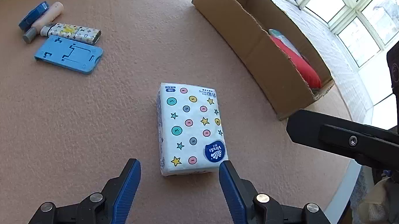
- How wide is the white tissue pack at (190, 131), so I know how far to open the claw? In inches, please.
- Looks like 2 inches.
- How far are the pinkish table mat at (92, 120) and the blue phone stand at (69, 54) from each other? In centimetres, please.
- Around 8 centimetres.
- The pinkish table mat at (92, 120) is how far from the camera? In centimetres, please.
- It's roughly 14 centimetres from the lens.
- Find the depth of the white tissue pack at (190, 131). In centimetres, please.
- 14 centimetres from the camera.
